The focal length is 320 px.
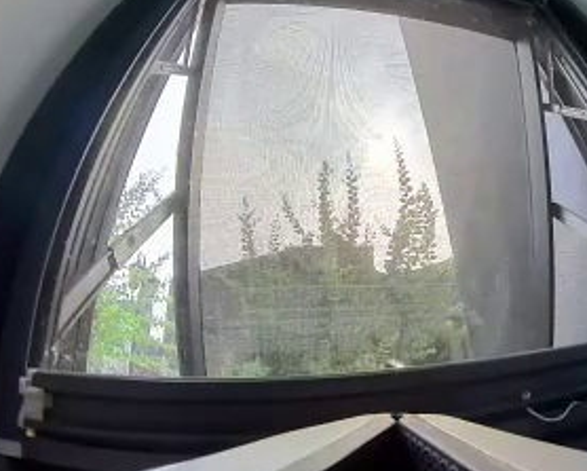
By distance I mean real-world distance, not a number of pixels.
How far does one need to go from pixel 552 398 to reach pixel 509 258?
446 millimetres

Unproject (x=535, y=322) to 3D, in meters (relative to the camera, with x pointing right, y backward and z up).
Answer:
(0.464, -0.488, -0.172)

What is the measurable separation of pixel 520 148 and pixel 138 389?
28.38 inches

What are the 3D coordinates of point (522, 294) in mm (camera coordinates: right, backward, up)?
(450, -516, -118)

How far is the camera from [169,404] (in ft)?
0.568

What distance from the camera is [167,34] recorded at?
405 millimetres

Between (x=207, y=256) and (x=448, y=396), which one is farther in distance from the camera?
(x=207, y=256)

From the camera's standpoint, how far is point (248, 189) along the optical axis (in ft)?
1.826

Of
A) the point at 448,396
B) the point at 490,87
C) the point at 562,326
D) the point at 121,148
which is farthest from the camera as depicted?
the point at 490,87

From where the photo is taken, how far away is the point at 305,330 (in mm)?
530

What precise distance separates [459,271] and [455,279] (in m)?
0.018

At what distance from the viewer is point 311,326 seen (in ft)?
1.740

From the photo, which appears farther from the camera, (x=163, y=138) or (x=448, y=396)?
(x=163, y=138)

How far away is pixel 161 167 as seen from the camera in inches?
19.32

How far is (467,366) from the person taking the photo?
0.565ft

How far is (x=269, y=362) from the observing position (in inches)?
20.90

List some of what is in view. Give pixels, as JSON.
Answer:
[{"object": "window", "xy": [20, 286]}]

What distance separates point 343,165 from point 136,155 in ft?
1.044
